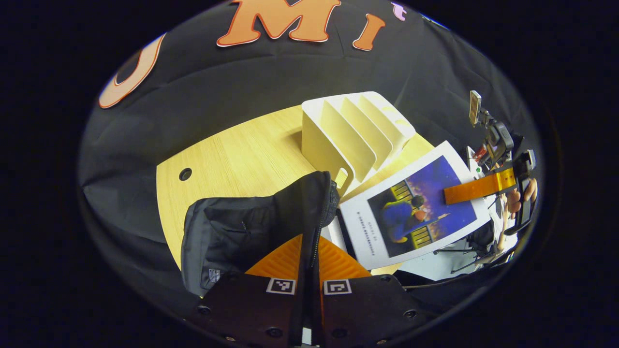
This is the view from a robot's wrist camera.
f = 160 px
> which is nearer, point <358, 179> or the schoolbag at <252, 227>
The schoolbag at <252, 227> is nearer.
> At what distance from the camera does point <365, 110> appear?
Around 48.2 centimetres.
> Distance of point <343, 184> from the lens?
38.4 centimetres, roughly.
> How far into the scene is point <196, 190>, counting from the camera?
Approximately 39.6 centimetres.
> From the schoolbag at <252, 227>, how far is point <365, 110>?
It comes to 54.7 centimetres.
